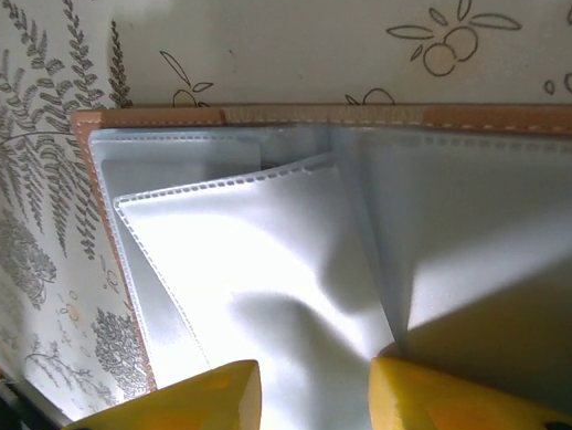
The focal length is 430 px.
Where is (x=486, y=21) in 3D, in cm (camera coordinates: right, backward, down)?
(2.9, -6.0, -2.8)

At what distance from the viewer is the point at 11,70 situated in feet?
0.518

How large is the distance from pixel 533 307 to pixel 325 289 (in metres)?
0.038

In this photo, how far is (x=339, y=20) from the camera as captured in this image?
7.4 cm

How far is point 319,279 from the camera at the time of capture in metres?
0.086

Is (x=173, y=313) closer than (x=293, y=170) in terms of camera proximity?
No

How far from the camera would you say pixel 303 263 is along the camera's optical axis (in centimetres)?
8.7

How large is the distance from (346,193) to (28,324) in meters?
0.253

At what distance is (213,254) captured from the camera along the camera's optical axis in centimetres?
10.2

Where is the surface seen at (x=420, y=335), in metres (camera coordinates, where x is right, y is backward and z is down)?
(0.026, -0.081, 0.023)

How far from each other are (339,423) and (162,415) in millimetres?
50

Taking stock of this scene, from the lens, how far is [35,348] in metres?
0.269

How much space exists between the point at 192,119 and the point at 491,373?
0.082 metres

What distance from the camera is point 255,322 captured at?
10.4 centimetres

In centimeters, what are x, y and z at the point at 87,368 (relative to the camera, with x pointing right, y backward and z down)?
(-10.0, -22.3, 7.8)

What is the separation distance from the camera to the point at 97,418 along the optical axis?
0.225 ft

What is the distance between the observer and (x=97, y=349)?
8.03 inches

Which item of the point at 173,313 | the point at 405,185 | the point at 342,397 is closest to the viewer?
the point at 405,185

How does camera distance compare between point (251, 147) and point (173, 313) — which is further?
point (173, 313)

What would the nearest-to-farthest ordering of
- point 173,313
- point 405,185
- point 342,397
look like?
point 405,185, point 342,397, point 173,313

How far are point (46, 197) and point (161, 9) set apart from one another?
0.363 ft

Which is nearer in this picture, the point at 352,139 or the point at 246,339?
the point at 352,139

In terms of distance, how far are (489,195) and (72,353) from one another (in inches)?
9.06
